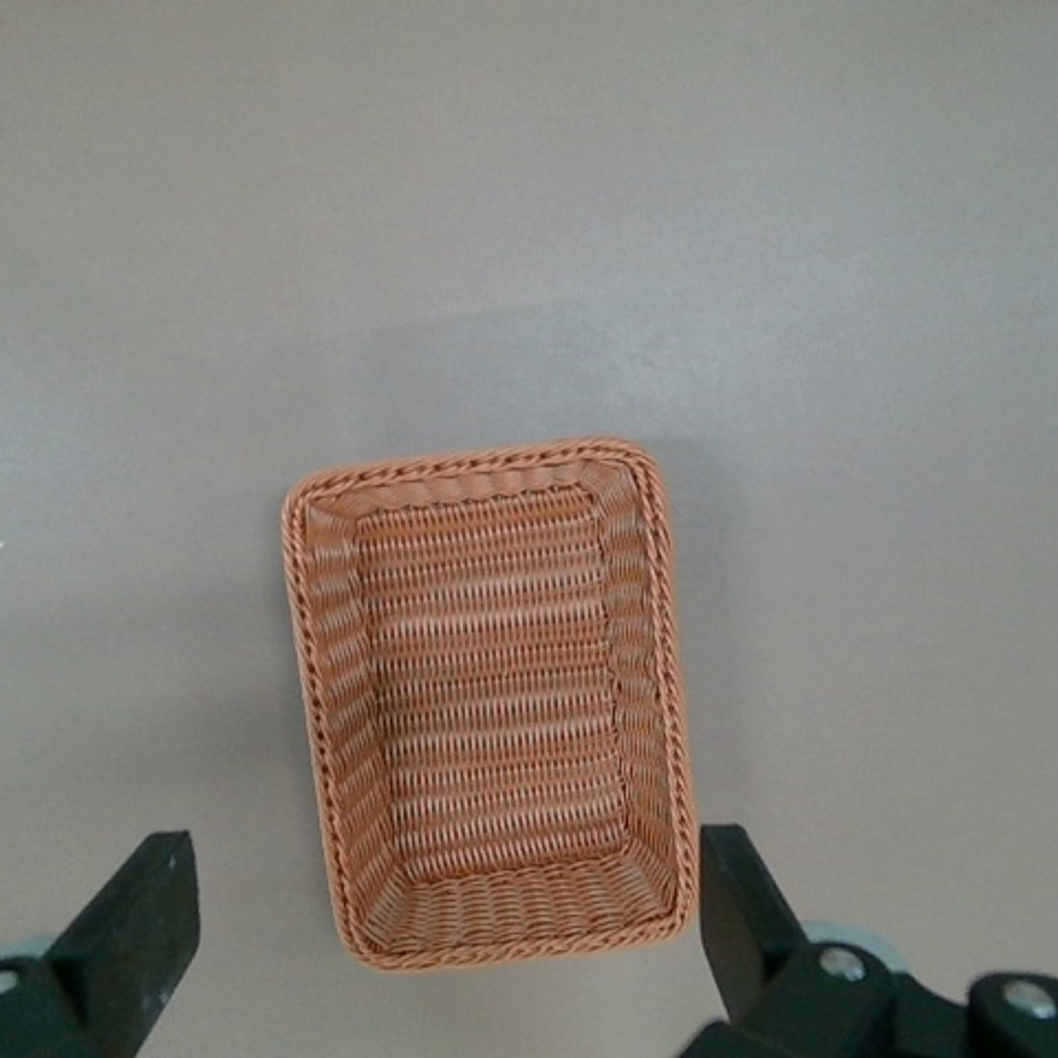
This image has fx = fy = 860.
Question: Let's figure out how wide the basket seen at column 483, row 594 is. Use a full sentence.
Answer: Measured across, the basket seen at column 483, row 594 comes to 243 mm.

